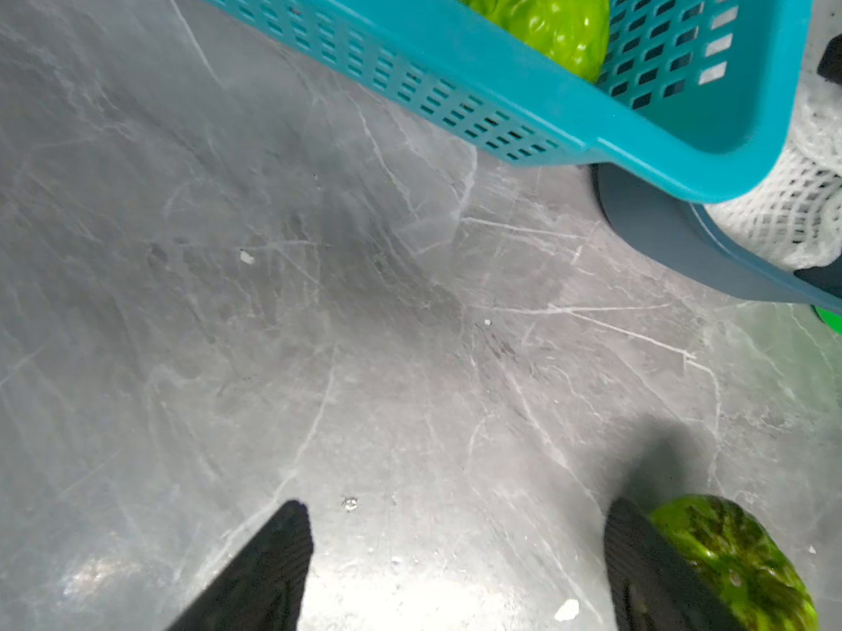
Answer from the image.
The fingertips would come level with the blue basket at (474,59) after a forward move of 4.5cm.
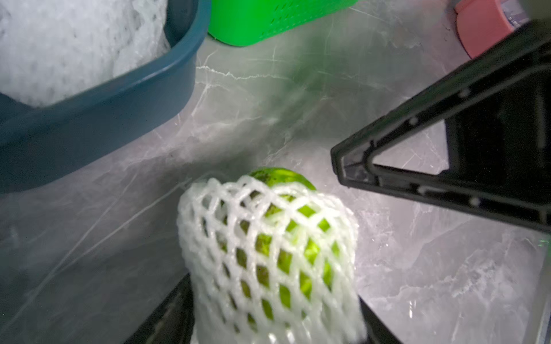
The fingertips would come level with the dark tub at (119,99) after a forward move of 1.8cm.
